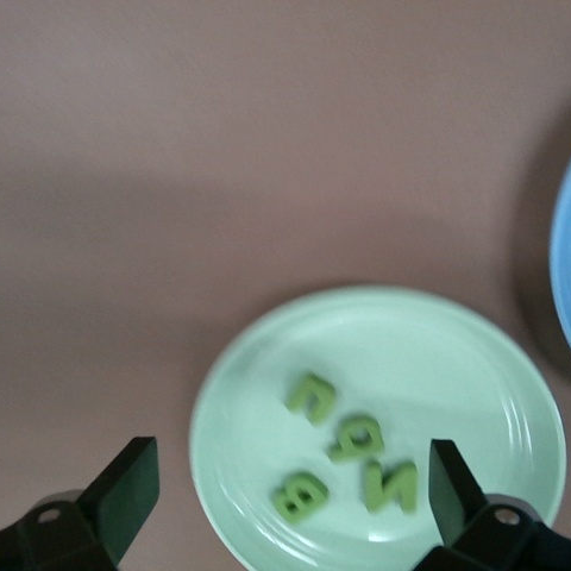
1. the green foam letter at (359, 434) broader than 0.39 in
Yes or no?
yes
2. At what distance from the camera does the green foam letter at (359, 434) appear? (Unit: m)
0.262 m
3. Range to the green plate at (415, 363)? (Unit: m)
0.249 m
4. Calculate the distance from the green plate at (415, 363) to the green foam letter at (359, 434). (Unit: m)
0.053 m
